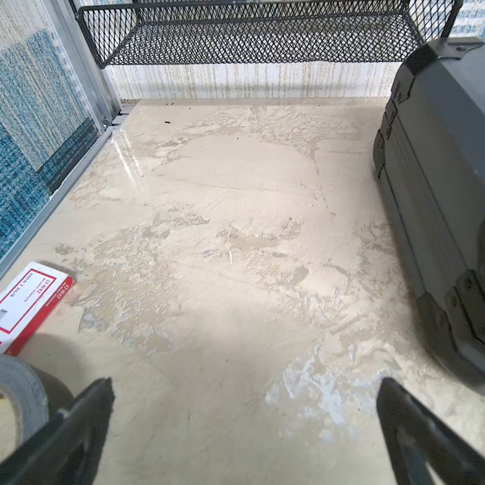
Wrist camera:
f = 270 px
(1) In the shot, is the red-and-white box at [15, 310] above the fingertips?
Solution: Yes.
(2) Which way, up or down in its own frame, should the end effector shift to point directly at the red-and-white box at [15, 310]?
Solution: Down.
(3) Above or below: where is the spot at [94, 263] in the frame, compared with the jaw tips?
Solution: Above.
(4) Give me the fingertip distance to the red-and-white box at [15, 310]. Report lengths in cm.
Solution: Roughly 18.7 cm.
